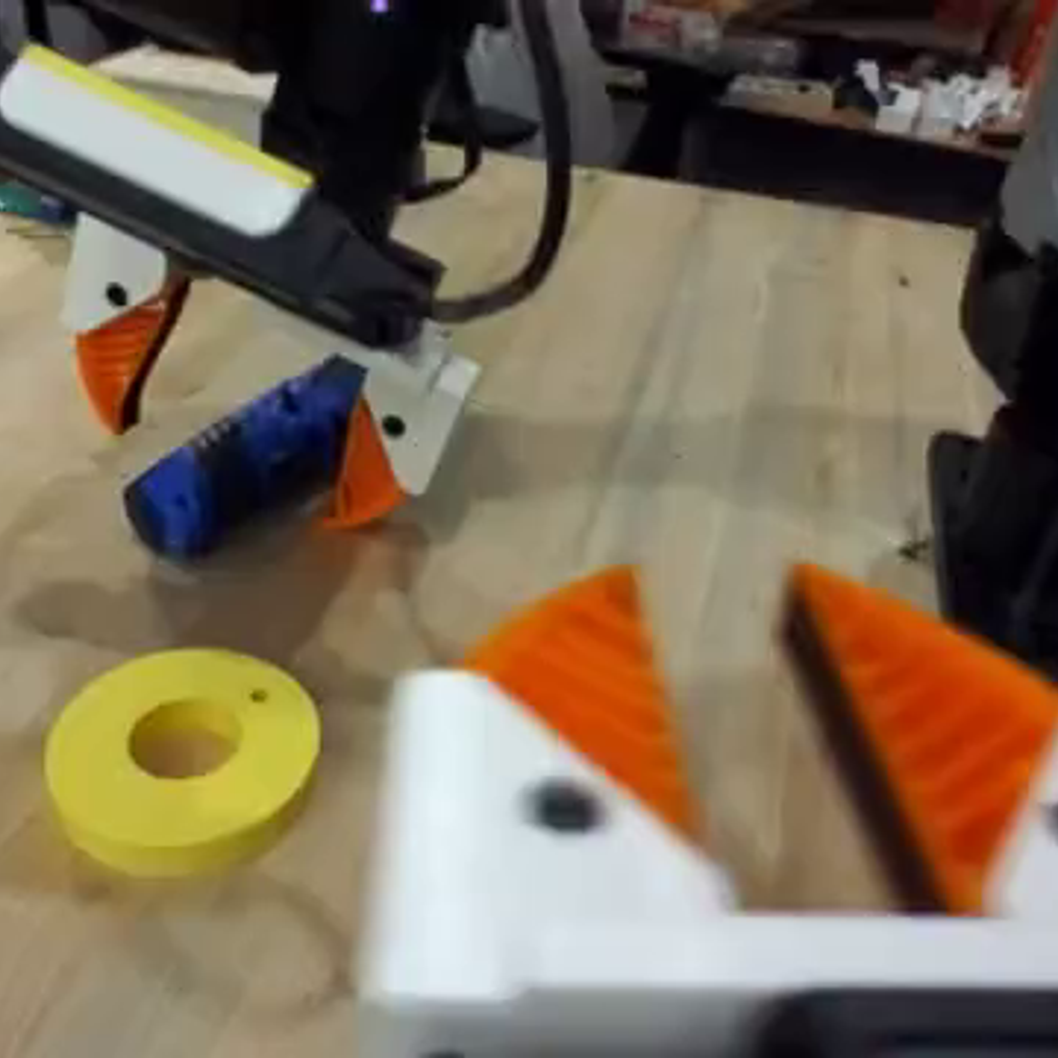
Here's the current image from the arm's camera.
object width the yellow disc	3 in
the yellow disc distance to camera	15 in
